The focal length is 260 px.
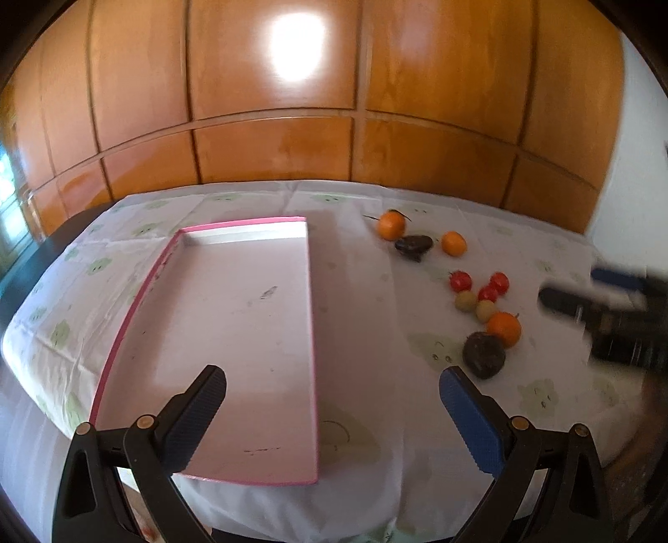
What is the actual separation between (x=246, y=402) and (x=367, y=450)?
9.7 cm

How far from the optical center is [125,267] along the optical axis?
0.298 meters

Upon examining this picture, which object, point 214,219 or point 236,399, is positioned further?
point 214,219

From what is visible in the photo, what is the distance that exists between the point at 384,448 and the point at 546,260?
17.99 inches

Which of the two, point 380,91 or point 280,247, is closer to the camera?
point 280,247

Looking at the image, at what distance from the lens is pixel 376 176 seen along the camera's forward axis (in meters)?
0.519

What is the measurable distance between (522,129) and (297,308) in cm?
62.0

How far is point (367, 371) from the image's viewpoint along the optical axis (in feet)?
0.674

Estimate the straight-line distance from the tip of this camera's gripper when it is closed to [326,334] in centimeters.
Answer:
10.1

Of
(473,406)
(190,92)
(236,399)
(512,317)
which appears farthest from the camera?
(190,92)

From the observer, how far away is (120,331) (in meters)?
0.181

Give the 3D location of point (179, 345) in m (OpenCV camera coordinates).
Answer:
(-0.146, 0.052, 0.209)

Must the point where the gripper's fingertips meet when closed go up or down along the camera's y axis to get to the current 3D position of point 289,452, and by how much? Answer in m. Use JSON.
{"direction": "down", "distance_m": 0.077}

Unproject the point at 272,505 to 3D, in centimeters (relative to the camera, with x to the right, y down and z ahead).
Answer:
(-4.1, 14.6, 12.6)

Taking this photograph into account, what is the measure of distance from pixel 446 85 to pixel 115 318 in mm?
677

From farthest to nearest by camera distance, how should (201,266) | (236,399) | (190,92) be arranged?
1. (190,92)
2. (201,266)
3. (236,399)

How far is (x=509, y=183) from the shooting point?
474mm

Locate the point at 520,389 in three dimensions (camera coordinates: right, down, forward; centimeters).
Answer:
(18.4, 9.7, 18.8)

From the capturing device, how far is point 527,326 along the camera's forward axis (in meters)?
0.248

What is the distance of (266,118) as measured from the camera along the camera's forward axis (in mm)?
438

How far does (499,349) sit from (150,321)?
0.354 meters

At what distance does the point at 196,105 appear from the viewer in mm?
405

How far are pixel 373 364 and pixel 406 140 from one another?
466 millimetres

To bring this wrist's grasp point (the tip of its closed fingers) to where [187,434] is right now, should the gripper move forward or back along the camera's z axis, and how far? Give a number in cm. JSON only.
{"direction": "back", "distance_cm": 6.3}

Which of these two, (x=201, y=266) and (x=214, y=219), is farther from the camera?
(x=214, y=219)

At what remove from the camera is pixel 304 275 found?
0.284 m

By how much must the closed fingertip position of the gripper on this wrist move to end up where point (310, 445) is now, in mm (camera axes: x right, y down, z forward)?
(-15, 73, 26)
